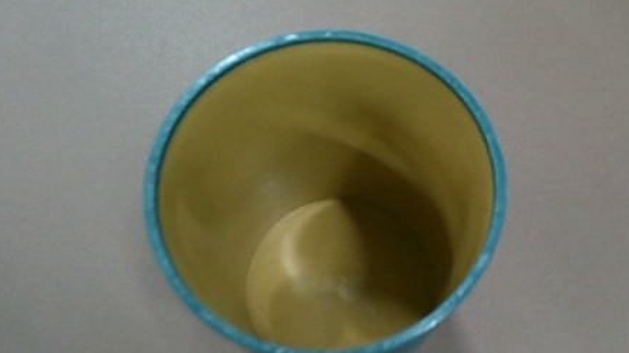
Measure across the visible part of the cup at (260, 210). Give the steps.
True size ~ 7.4 cm
Opposite edges: (154, 146), (441, 321)
Size in the image = sqrt((441 - 154)**2 + (321 - 146)**2) = 336 px
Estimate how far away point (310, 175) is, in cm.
20.2
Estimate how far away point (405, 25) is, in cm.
26.4
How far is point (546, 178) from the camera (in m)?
0.240
